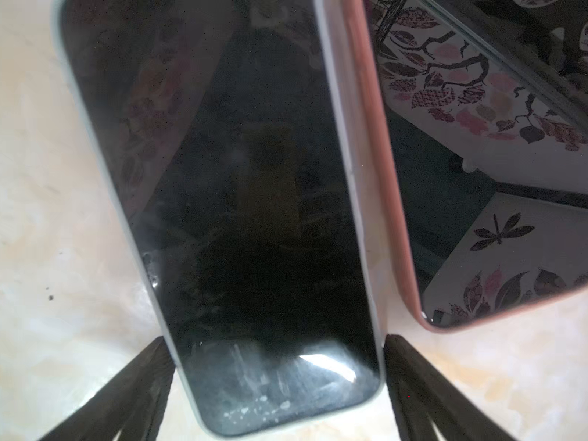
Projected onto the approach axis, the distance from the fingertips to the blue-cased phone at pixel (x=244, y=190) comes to 7 mm.
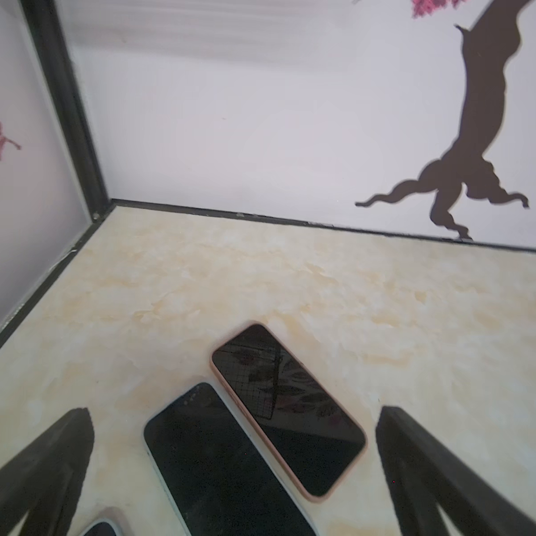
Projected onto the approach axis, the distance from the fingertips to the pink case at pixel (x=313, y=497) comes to 63 mm.
